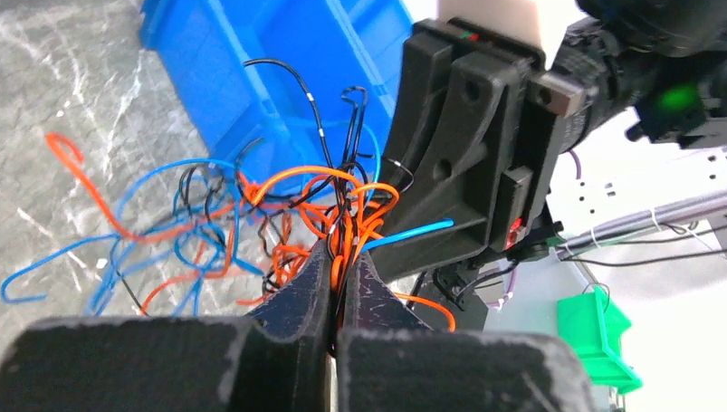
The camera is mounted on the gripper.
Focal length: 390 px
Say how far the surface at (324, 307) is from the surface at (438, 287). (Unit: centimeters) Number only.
45.1
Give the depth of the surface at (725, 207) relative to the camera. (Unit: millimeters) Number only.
648
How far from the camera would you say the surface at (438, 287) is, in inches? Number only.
20.3
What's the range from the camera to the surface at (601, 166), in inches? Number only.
28.0
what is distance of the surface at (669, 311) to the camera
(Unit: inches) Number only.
40.8
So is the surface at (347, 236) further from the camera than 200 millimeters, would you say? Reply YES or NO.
NO.
